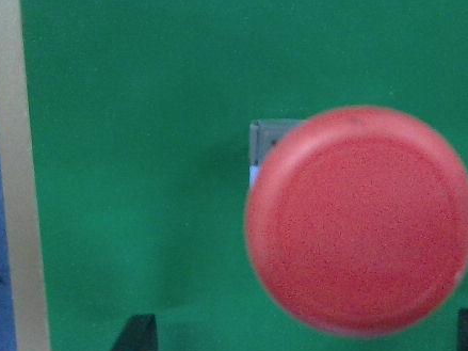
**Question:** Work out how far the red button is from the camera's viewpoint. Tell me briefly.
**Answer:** It's roughly 131 mm from the lens.

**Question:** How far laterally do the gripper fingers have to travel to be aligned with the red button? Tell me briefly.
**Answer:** 13 mm right, more or less.

